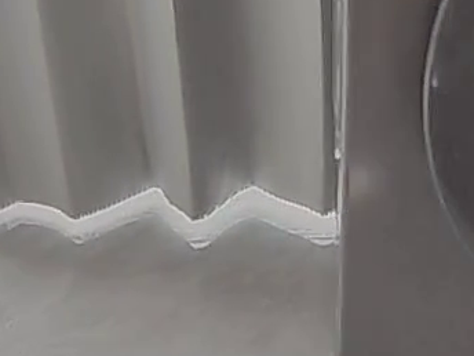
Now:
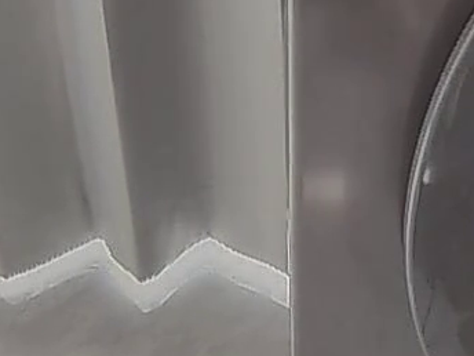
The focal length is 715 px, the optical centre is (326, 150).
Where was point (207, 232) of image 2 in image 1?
[251, 179]
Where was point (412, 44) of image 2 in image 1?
out of view
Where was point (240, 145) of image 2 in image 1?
[283, 99]
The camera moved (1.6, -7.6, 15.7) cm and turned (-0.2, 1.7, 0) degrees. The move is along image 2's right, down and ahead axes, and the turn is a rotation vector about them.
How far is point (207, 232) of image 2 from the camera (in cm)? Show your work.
Match in image 1: (251, 179)
Lens distortion: small
Without the rotation = (251, 179) rotated by (0.2, -1.7, 0) degrees = (229, 177)
Disparity in y = 177 − 232 = -55 px
Pixels from centre = 177 − 150 = 27 px
Depth = (focal length × move down − pixels from centre × move ahead) ÷ disparity = (715 × (-7.6) − 27 × 15.7) ÷ (-55) = (-5434 − 423.9) ÷ (-55) = -5857.9 ÷ (-55) = 106.5 cm
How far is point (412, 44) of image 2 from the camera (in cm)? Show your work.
Match in image 1: out of view, so can't triangulate
Depth ≈ 33.5 cm
